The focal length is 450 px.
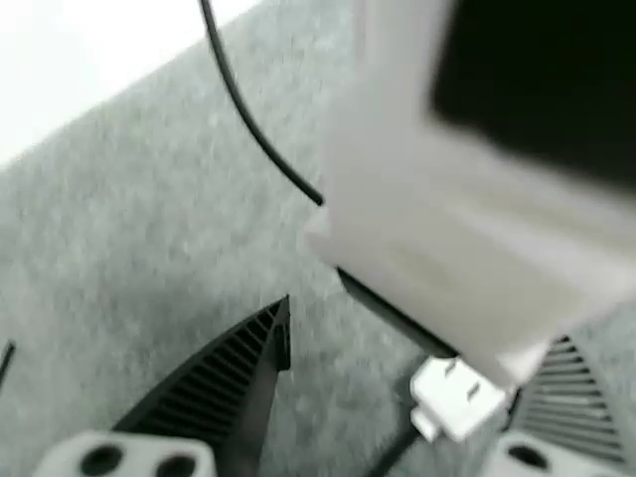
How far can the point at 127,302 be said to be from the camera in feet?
0.845

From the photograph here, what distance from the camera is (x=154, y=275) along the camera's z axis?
261 millimetres

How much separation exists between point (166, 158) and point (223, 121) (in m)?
0.046

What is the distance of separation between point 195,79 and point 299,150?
122mm

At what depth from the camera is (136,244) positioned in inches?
10.87

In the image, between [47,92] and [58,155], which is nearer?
[58,155]

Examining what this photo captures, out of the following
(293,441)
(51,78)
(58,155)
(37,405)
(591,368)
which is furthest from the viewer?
(51,78)

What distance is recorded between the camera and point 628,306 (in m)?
0.180

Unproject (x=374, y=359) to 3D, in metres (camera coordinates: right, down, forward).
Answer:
(0.025, 0.053, 0.199)

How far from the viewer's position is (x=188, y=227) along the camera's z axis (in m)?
0.270

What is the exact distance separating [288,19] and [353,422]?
281 mm

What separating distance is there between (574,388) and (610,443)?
0.014 m

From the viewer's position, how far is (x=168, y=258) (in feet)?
0.865

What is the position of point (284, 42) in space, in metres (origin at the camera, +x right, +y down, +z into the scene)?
(-0.023, -0.140, 0.322)

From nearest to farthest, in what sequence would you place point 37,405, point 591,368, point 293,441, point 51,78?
point 591,368
point 293,441
point 37,405
point 51,78

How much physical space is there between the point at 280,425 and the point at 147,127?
232 millimetres

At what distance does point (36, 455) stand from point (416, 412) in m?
0.196

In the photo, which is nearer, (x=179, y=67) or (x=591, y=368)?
(x=591, y=368)

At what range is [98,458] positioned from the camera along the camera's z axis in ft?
0.237

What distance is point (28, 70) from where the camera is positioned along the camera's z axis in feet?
1.186

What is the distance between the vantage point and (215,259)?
0.830ft

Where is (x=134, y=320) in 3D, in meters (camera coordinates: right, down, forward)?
(-0.102, 0.045, 0.251)
